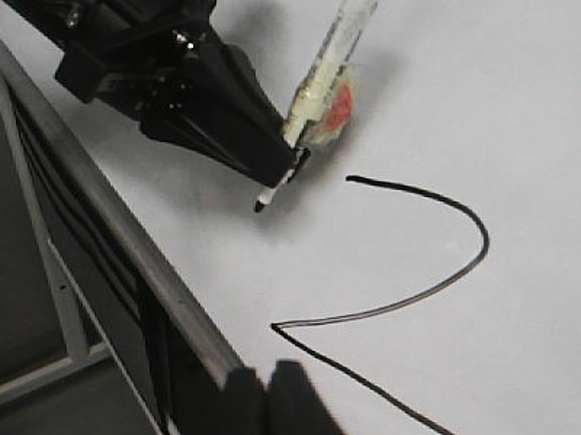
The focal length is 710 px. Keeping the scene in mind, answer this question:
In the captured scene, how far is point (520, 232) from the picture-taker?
0.321 metres

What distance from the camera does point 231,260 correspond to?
0.429 m

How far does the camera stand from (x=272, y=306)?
0.400 meters

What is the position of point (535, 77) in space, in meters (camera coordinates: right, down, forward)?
(0.113, -0.065, 0.335)

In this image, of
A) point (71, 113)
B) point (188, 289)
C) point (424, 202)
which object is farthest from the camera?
point (71, 113)

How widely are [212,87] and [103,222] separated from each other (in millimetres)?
176

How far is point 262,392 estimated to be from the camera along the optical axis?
0.329ft

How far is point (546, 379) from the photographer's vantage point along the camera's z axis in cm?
29.8

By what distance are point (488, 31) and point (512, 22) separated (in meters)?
0.012

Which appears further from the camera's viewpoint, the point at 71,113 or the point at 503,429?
the point at 71,113

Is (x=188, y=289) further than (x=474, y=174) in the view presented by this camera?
Yes

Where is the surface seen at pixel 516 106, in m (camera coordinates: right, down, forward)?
(0.105, -0.052, 0.337)

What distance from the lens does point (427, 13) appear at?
385 mm

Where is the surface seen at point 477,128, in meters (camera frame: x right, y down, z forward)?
(0.090, -0.043, 0.347)

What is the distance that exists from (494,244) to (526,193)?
2.7 cm

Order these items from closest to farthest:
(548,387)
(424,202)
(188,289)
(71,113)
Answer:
(548,387) < (424,202) < (188,289) < (71,113)

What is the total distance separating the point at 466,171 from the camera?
34.5 cm

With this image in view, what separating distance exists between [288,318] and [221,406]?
29.6 centimetres

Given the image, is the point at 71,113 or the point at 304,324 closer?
the point at 304,324

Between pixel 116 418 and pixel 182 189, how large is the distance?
1.033 meters

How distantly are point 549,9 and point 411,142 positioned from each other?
0.088 metres

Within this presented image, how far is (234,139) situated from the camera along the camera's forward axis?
1.198 ft

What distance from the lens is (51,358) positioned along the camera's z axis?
1427 millimetres
